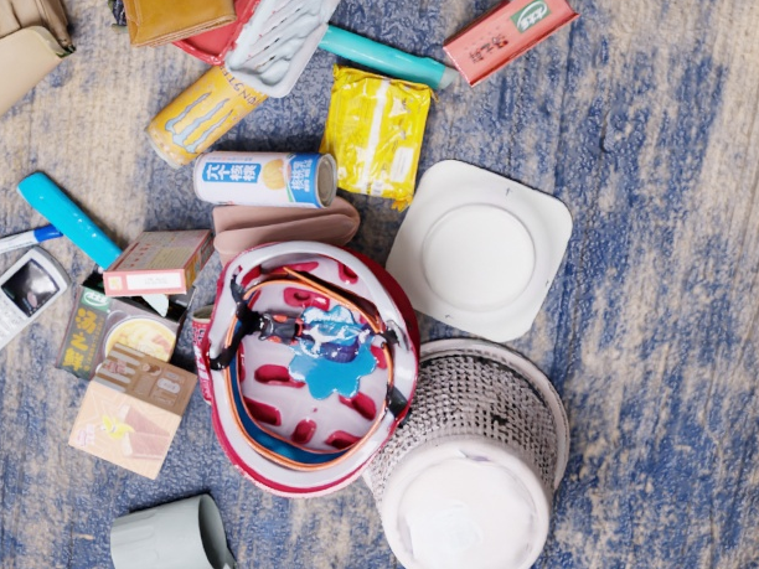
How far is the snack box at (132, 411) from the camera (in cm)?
114.1
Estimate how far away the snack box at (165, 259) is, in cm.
111.6
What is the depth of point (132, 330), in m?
1.171
